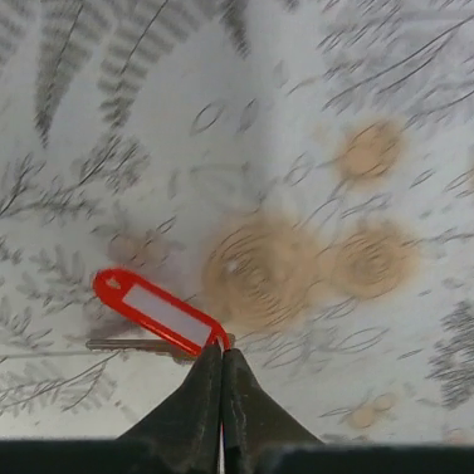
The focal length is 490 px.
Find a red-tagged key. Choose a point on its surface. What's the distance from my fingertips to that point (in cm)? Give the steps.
Where the fingertips would meet: pixel (223, 361), depth ≈ 14.9 cm
Red-tagged key: pixel (127, 293), depth ≈ 17.1 cm
Ahead = object depth - fingertip depth = 17.1 - 14.9 = 2.2 cm
Right of the fingertips ≈ -3.3 cm
Down from the fingertips ≈ -2.1 cm
Distance = √(ahead² + right² + down²) = √(2.2² + (-3.3)² + (-2.1)²) = 4.5 cm
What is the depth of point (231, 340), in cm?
18.3
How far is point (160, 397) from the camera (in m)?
0.19
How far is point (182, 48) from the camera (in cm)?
14.6
